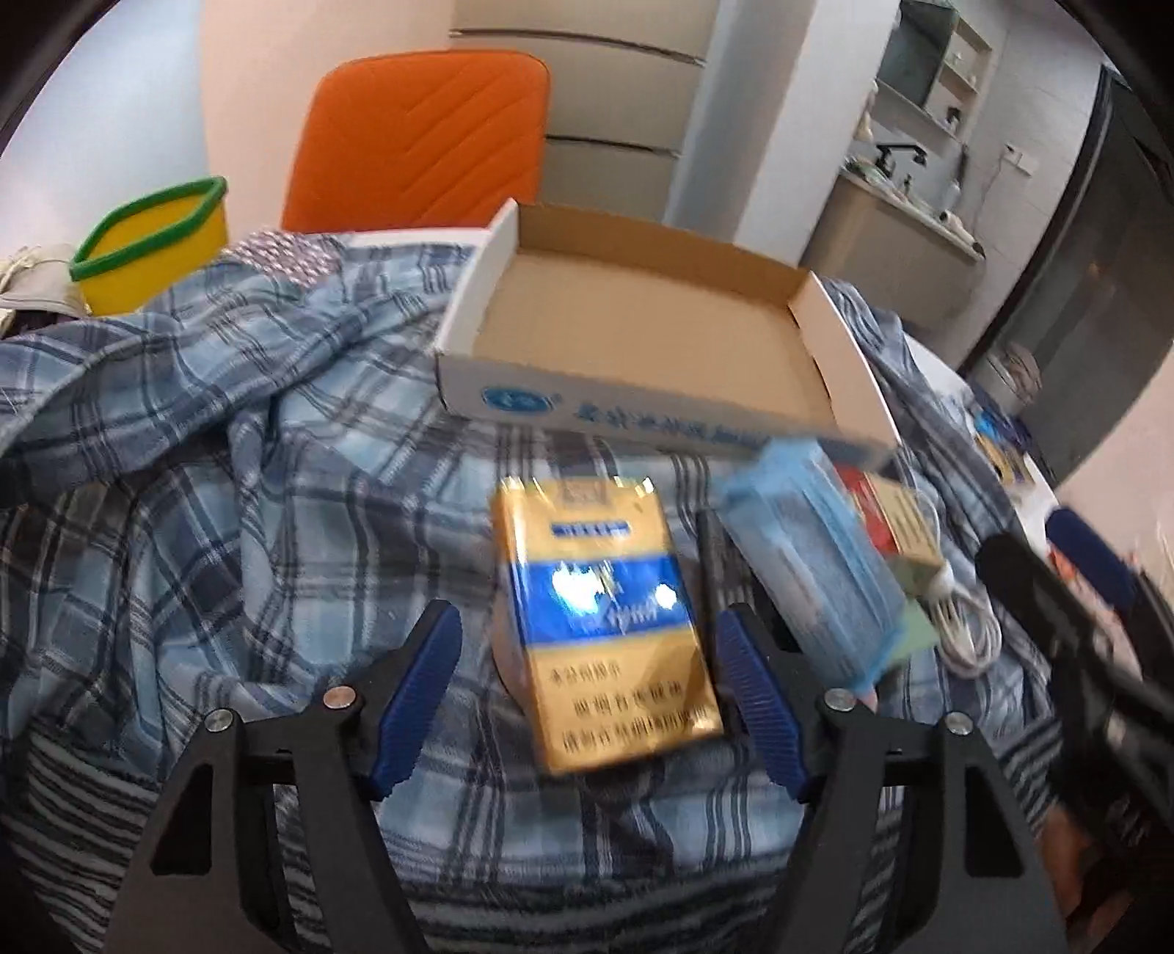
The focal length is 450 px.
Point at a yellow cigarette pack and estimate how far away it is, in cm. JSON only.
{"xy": [596, 647], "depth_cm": 11.7}
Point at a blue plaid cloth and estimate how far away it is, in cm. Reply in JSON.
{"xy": [242, 488], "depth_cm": 14.0}
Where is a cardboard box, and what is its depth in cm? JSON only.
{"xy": [593, 323], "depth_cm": 26.4}
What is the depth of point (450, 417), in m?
0.210
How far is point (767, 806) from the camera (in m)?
0.125
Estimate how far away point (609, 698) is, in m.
0.110
